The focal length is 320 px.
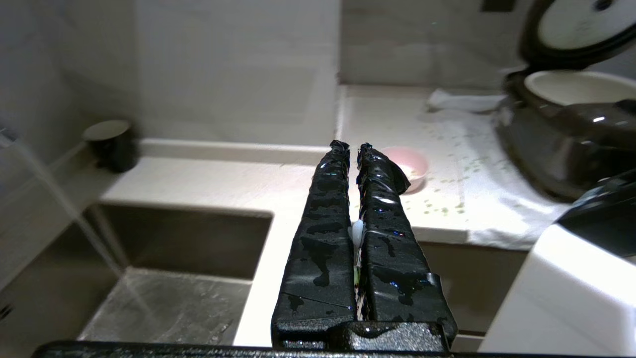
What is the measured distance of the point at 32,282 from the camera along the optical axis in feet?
1.823

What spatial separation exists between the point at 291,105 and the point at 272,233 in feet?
0.893

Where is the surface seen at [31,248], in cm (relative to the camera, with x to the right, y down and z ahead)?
(-50.0, 10.8, 56.9)

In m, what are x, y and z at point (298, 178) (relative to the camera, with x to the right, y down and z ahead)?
(-0.045, -0.016, 0.718)

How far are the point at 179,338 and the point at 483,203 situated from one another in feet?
2.181

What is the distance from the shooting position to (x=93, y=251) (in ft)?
2.210

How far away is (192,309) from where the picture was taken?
2.295 feet

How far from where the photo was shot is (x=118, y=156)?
701 mm

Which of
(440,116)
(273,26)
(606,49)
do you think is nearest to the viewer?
(273,26)

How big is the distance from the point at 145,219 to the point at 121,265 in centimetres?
16.3

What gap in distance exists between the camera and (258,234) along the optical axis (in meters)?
0.668

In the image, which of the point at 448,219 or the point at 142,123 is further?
the point at 142,123

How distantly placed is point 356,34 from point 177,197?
69.2cm

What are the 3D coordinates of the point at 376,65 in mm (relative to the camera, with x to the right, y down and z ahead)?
(178, -374, 1021)

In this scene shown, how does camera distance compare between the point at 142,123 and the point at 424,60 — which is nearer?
the point at 142,123

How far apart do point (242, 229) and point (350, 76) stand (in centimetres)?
63.4

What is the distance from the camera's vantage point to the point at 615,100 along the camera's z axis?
723mm

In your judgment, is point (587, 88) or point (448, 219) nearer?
point (448, 219)

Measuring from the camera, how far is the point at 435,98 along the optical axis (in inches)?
37.75

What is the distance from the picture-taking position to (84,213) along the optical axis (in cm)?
64.9

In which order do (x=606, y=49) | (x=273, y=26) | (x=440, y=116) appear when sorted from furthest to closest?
1. (x=440, y=116)
2. (x=606, y=49)
3. (x=273, y=26)

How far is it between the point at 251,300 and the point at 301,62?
438 mm

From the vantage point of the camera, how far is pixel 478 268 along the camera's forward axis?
636 mm
